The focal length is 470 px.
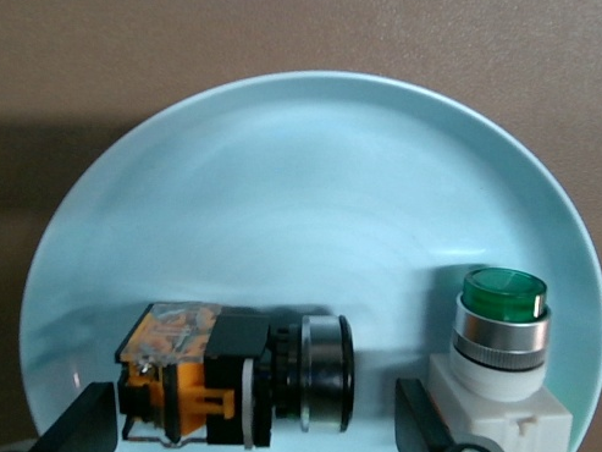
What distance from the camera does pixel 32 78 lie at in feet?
0.46

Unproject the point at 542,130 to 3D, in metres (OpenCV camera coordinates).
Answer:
(0.077, -0.031, 0.151)

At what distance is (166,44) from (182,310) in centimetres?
8.3

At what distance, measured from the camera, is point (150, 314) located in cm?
15.1

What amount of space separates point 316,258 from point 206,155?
0.159 ft

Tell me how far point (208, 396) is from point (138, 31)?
0.11 m

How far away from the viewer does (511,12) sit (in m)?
0.14

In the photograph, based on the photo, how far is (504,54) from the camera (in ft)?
0.47

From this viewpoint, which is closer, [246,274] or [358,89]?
[358,89]

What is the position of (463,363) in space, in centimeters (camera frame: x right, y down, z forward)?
(4.9, 4.2, 14.6)

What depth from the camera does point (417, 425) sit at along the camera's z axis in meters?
0.13

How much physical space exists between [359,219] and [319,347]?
4.2 cm

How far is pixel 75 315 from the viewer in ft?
0.51

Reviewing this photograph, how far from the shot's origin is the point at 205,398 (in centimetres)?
13.2

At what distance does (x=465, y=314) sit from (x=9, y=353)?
0.16 metres

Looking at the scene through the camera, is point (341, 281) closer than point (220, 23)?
No

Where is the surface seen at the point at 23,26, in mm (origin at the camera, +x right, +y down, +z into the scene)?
(-83, -60, 136)

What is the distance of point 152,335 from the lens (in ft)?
0.46

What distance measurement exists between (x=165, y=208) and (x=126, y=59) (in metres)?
0.05

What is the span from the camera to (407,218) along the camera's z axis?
153 mm
